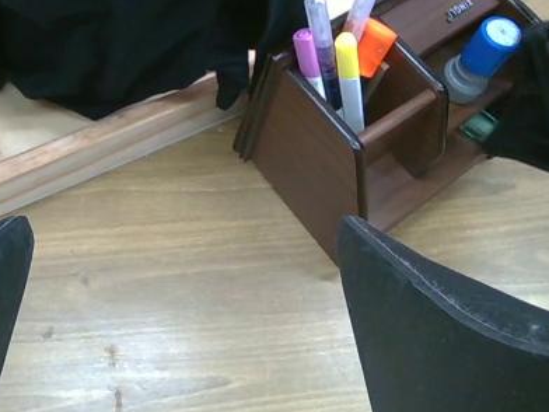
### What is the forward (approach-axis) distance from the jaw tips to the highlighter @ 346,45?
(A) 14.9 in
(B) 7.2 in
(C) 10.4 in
(B) 7.2 in

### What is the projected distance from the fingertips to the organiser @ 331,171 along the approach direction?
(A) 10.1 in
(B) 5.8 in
(B) 5.8 in

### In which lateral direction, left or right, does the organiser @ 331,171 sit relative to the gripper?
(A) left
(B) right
(B) right

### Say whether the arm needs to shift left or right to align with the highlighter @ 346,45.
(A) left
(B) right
(B) right

